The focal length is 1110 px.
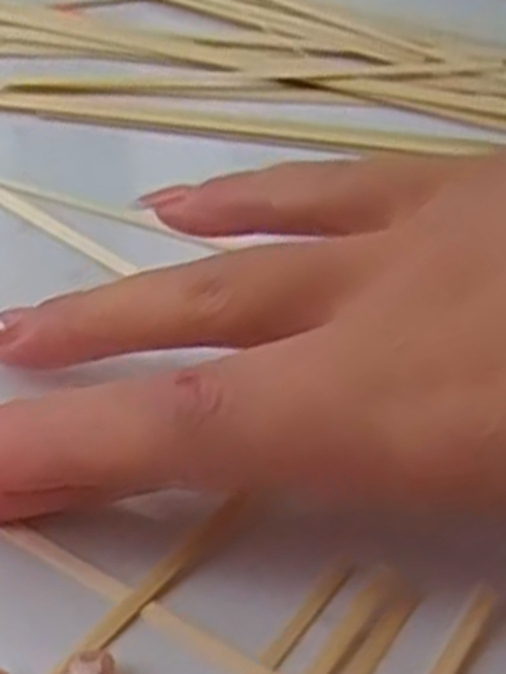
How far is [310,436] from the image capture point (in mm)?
148

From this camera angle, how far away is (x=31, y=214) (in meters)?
0.235

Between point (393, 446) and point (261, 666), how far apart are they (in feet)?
0.139

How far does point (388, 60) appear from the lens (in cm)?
30.4

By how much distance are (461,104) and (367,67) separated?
0.088 ft

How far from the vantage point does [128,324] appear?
18.6 cm

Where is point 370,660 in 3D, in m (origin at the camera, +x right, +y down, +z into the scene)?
(0.018, 0.049, 0.169)

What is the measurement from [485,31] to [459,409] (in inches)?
8.25

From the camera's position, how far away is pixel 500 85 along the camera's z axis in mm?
301

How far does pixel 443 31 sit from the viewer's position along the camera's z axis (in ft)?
1.052

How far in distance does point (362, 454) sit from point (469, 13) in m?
0.222

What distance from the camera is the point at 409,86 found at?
29.8 cm

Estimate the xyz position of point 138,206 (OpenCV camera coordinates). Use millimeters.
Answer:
(-22, -24, 208)

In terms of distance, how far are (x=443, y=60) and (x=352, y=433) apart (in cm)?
18.5

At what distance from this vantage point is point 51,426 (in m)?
0.153

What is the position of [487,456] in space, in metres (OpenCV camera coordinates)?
(0.030, 0.015, 0.145)

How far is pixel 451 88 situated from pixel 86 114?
9.7 centimetres

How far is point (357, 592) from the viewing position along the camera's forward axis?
17.7cm
